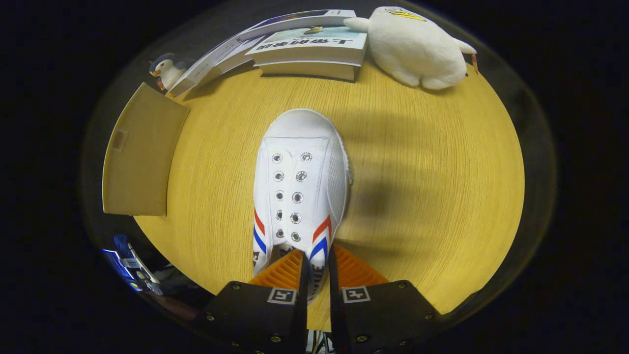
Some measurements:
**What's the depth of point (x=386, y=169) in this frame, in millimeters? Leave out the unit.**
169

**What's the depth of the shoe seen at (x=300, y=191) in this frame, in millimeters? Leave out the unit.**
126

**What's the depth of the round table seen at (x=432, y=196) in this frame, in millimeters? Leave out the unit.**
157

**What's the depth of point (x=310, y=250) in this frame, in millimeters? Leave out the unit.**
123

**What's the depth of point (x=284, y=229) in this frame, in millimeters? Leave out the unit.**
128

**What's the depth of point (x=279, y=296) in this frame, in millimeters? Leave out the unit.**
63

